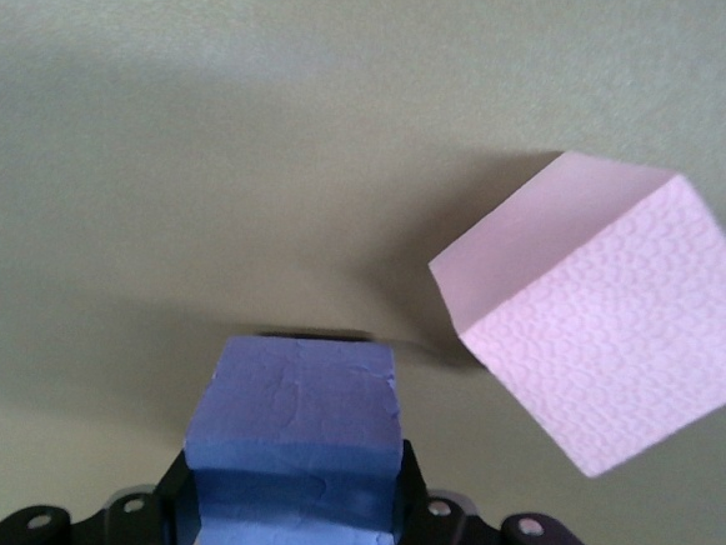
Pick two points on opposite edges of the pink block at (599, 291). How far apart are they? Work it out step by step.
Actual size: about 8.2 cm
Endpoints: (517, 191), (702, 416)
Size in pixels = sqrt((702 - 517)^2 + (416 - 191)^2) = 291 px
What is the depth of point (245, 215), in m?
0.176
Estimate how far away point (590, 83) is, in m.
0.152
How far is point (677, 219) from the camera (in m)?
0.105
